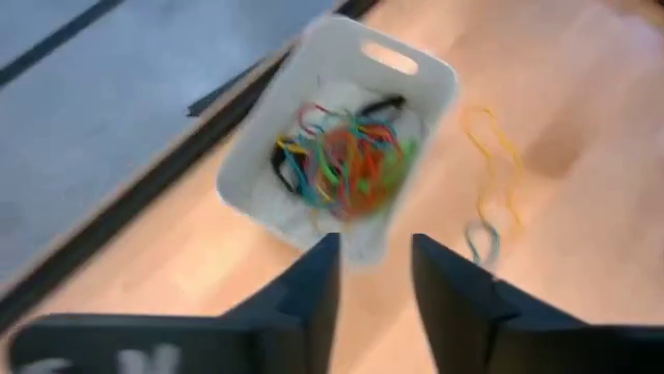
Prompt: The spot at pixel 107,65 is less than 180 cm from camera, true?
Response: yep

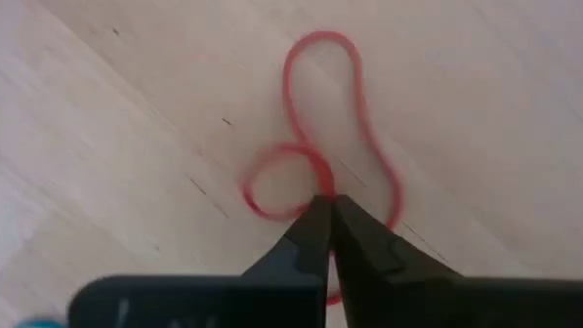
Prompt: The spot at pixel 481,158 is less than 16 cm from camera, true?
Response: yep

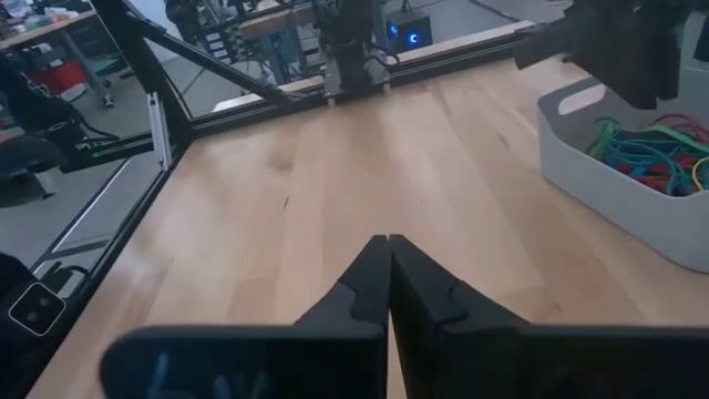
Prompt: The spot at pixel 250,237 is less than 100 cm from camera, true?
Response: yep

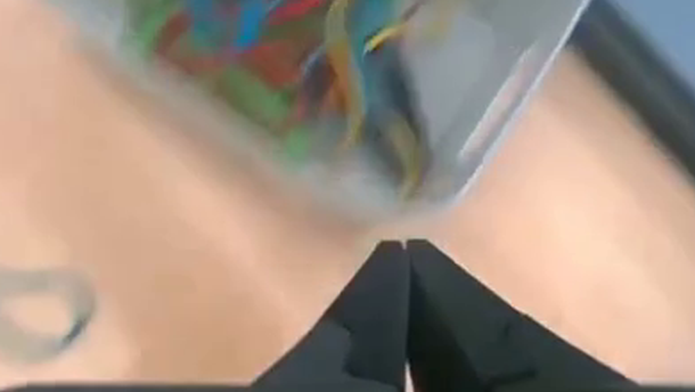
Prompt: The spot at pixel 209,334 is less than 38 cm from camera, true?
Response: yep

